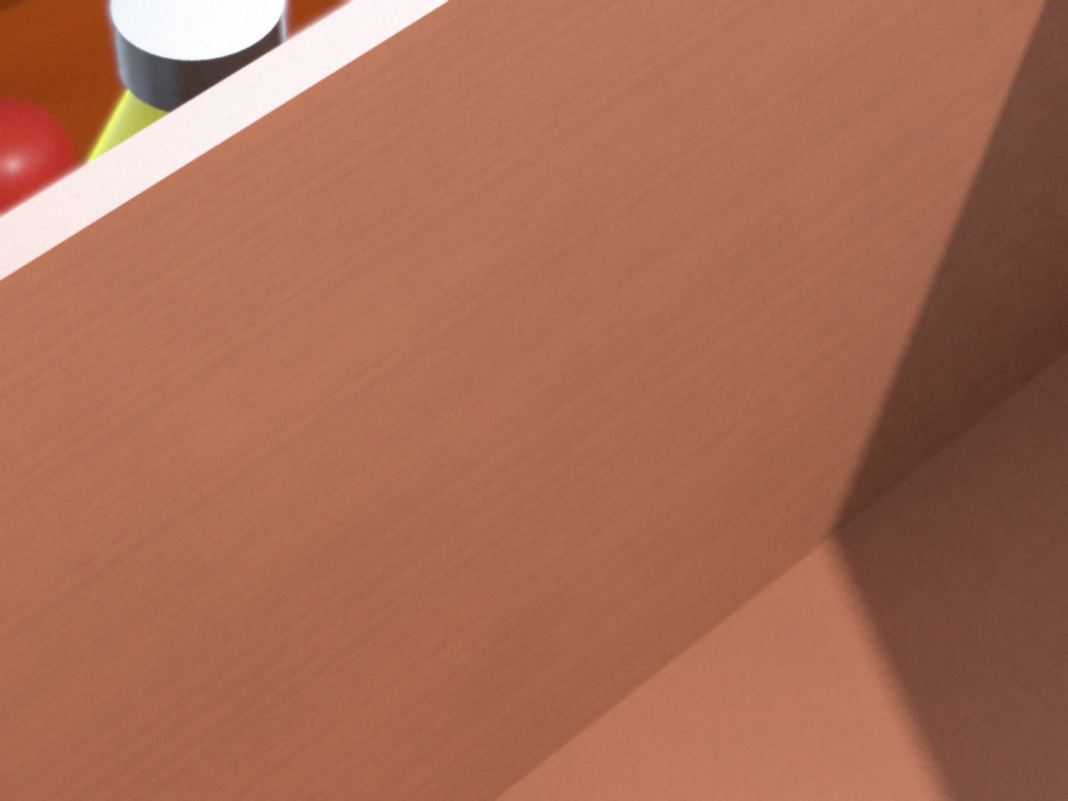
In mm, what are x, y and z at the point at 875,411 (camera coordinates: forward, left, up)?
(732, -73, -2)

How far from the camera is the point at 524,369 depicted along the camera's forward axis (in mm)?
618

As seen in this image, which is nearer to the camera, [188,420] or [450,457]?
[188,420]

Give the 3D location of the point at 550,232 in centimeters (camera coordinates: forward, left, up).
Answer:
(59.9, -0.3, 2.9)

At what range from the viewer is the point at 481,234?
0.584 m

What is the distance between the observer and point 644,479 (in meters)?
0.673

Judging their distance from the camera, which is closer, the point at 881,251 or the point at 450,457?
the point at 450,457

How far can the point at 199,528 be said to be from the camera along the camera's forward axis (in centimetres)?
57.0

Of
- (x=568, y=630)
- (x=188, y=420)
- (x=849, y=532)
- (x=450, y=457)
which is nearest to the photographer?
(x=188, y=420)

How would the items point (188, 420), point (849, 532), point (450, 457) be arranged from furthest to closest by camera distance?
1. point (849, 532)
2. point (450, 457)
3. point (188, 420)

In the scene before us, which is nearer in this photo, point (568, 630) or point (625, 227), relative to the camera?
point (625, 227)

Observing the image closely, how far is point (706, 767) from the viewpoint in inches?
27.84

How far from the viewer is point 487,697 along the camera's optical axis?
675 millimetres

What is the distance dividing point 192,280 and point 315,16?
154.6cm

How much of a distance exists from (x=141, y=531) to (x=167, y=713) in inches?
1.90

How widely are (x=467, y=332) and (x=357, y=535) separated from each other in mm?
42

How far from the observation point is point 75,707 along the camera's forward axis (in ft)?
1.877

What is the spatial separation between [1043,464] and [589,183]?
20.1 centimetres

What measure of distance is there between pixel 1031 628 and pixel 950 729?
0.033 metres

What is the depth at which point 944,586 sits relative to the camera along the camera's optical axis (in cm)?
74.0

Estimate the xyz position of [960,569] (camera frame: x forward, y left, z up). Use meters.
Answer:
(0.743, -0.093, -0.037)

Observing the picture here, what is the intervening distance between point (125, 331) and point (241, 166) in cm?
3.1

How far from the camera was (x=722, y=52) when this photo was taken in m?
0.608
